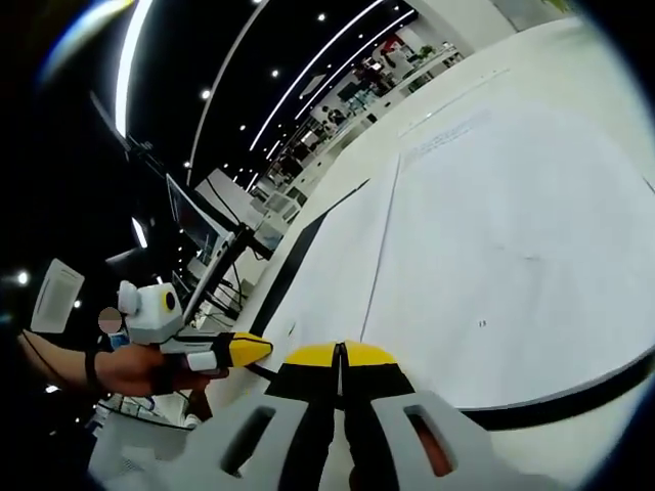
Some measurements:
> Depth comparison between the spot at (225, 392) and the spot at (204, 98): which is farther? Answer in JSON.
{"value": "spot at (204, 98)"}
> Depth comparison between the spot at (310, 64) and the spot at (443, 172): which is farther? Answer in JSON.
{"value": "spot at (310, 64)"}
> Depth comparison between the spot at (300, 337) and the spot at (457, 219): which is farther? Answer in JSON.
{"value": "spot at (300, 337)"}
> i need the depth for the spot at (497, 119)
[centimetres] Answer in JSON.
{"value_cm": 13.8}
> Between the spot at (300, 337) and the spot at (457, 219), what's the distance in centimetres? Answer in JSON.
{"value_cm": 16.1}
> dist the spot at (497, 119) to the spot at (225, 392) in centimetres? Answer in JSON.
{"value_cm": 50.9}
